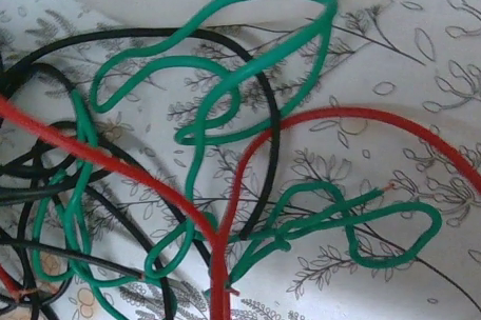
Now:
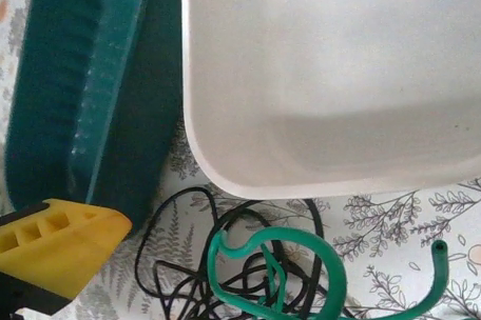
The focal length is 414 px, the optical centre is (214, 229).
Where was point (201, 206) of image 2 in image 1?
out of view
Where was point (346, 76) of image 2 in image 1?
out of view
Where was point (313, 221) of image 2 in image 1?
[143, 79]
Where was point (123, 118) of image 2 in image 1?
out of view
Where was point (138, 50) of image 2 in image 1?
out of view
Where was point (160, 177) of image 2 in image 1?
out of view
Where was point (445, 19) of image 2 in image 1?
out of view
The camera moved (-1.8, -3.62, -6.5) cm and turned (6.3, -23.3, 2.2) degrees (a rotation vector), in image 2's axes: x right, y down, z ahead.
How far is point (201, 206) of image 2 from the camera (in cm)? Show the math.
In image 1: out of view, so can't triangulate
Depth ≈ 29.4 cm
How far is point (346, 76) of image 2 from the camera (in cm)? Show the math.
In image 1: out of view, so can't triangulate
Depth ≈ 21.7 cm
